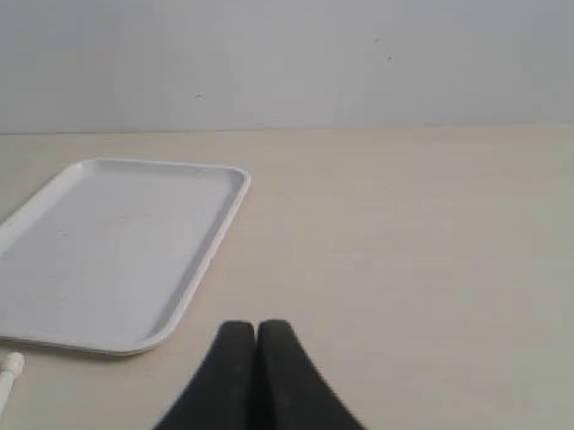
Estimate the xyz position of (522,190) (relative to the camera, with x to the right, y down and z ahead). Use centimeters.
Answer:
(20.8, -2.2, 55.8)

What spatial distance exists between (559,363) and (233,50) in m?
0.422

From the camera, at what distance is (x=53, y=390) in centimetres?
36.6

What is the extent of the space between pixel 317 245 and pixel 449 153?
21.0 cm

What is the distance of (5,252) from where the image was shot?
1.604 ft

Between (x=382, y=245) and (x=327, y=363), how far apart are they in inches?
5.31

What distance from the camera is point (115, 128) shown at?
68.8 cm

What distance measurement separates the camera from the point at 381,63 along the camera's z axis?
637 mm

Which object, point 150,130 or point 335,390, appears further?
point 150,130

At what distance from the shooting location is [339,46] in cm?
62.7

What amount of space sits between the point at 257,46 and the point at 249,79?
38 mm

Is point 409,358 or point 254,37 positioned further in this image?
point 254,37

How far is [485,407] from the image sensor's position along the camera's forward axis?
0.354m

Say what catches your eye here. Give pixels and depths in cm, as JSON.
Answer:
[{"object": "tray", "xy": [94, 250], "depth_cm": 48.8}]

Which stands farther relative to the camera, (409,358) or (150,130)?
(150,130)

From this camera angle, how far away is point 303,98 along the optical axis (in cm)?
66.2

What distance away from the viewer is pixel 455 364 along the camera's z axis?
381mm

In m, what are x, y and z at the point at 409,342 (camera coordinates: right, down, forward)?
(0.078, 0.081, 0.397)
